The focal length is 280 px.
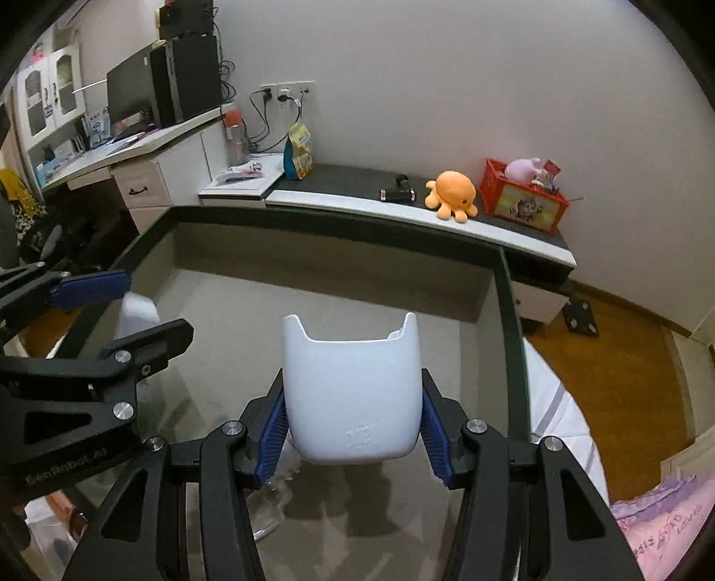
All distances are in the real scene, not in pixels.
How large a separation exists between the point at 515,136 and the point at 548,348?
913 mm

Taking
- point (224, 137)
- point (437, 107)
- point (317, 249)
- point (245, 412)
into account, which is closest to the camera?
point (245, 412)

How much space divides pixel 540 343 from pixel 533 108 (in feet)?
3.261

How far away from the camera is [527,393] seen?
104 mm

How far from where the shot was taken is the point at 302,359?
0.292 ft

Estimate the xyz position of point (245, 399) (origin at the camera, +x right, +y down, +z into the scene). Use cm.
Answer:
(-6.5, 5.7, 15.3)

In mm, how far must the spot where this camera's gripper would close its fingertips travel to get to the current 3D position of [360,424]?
47

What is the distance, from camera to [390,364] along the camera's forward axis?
9.0 centimetres

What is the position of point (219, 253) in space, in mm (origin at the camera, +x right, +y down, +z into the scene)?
(-116, -46, 220)

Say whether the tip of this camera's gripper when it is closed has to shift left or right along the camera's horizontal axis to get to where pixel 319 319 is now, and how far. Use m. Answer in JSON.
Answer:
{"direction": "left", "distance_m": 0.024}

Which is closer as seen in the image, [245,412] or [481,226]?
[245,412]

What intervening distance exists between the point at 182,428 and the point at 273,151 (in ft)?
4.138

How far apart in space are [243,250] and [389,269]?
12.0cm

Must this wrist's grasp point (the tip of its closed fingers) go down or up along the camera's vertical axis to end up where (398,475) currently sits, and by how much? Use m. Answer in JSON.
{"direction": "down", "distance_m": 0.055}

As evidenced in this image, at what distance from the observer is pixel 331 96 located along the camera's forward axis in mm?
863

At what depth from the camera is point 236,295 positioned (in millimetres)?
206

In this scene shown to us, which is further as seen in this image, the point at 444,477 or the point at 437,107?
the point at 437,107

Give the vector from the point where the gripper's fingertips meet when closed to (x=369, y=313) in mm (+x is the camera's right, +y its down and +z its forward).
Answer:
(12, -31, 69)

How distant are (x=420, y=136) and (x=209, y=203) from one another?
0.876 metres

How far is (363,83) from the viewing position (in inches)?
31.51

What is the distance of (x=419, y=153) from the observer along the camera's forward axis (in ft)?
3.227

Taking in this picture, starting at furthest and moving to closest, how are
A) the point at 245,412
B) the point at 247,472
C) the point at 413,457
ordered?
the point at 413,457 → the point at 245,412 → the point at 247,472

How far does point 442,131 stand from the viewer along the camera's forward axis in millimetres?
886

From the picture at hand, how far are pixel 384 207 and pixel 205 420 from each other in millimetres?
841

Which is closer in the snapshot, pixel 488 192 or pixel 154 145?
pixel 154 145

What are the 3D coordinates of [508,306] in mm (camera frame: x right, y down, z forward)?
(92, 0, 144)

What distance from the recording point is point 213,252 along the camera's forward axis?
0.220 metres
